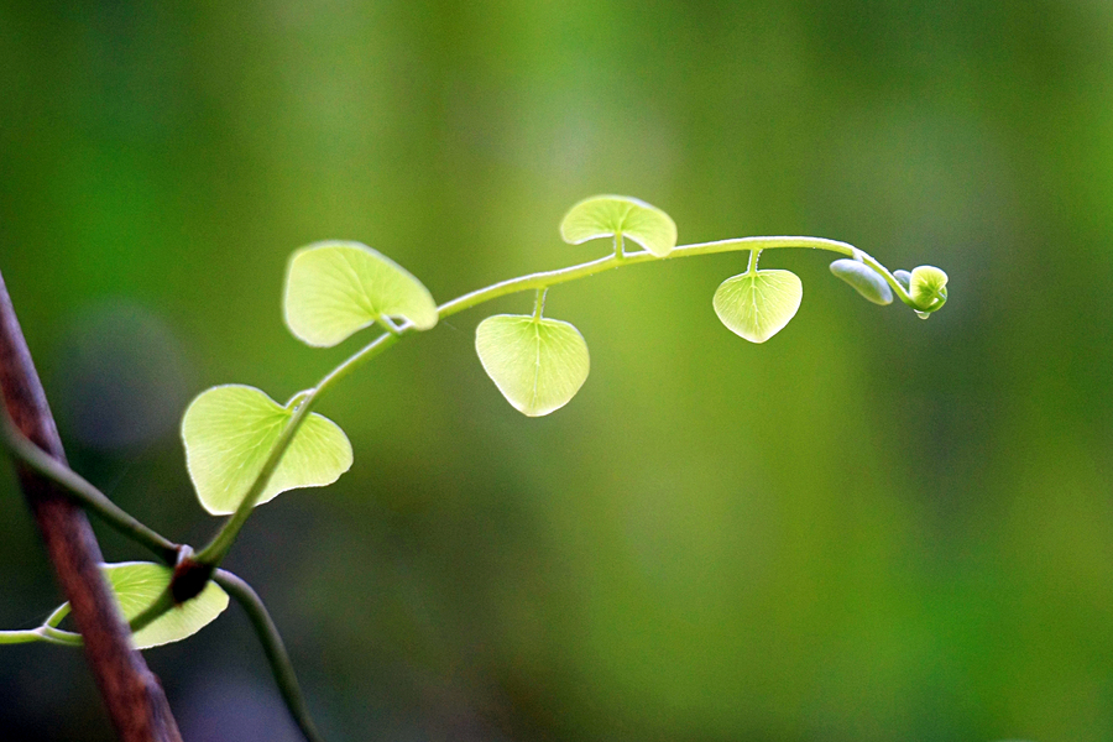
Input: please estimate depth for the plant stem at 487,294
[A] 32.7 centimeters
[B] 11.0 centimeters
[C] 19.0 centimeters
Output: [B]
Input: So how far is the plant stem at 487,294 from the heart-shaped leaf at 145,594?
[A] 3.9 centimeters
[B] 6.3 centimeters
Output: [B]
Input: From where this photo was taken, how far away is the heart-shaped leaf at 145,594?
[A] 19.9 centimeters
[B] 12.6 centimeters
[C] 5.1 centimeters
[D] 8.0 centimeters
Output: [B]
